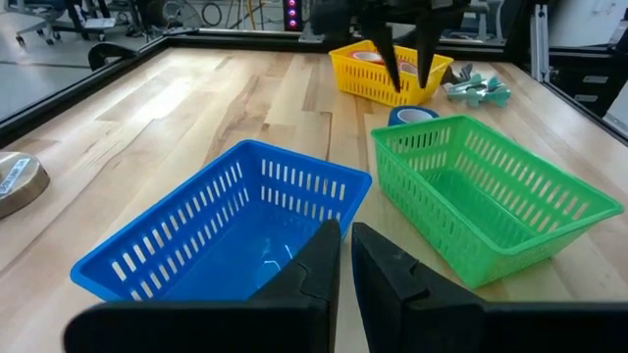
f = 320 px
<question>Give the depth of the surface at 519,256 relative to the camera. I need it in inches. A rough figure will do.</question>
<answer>Looks like 8 inches.</answer>
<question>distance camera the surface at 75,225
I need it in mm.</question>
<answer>Roughly 270 millimetres.</answer>
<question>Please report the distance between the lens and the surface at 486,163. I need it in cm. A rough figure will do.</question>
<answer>Approximately 30 centimetres.</answer>
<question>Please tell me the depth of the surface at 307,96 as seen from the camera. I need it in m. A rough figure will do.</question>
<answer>Approximately 0.51 metres.</answer>
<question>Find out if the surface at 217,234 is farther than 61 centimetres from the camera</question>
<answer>No</answer>
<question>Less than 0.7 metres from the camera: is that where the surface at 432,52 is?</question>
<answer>Yes</answer>
